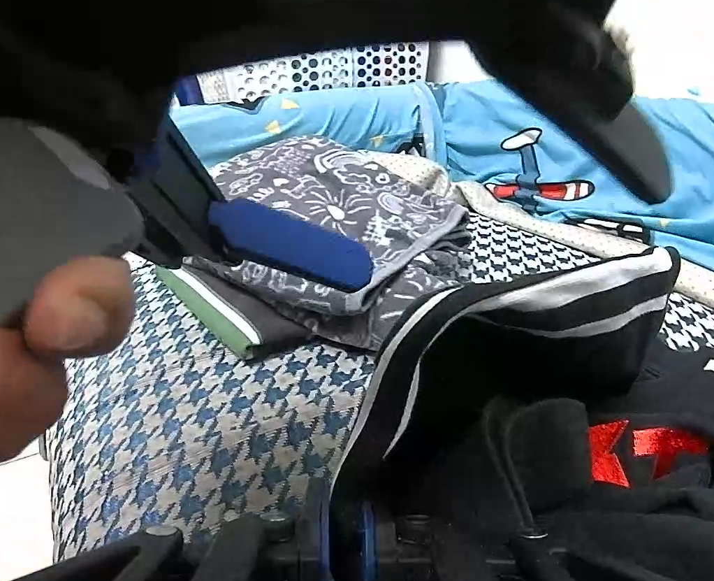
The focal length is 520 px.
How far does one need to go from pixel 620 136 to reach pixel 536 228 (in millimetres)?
506

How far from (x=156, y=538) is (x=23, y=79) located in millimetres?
77

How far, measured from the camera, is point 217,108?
61.6 cm

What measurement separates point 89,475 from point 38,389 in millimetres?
230

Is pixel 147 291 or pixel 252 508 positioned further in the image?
pixel 147 291

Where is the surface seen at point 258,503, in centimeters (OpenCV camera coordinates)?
(-4.6, 9.9, 22.6)

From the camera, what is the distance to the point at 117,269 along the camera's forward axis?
7.6 centimetres

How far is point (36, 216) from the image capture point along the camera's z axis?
2.61 inches

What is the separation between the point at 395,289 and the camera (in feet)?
1.10

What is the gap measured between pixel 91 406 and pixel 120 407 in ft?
0.09

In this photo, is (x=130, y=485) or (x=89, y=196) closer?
(x=89, y=196)

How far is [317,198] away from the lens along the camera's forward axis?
1.380 ft

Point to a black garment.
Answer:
(685, 515)

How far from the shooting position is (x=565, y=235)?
51.7cm

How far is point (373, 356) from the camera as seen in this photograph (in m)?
0.35

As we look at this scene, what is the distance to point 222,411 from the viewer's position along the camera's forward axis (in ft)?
0.97

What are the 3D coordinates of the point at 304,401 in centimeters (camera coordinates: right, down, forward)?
(-3.2, 6.6, 30.6)

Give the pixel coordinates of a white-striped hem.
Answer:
(532, 298)

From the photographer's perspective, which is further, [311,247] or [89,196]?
[311,247]
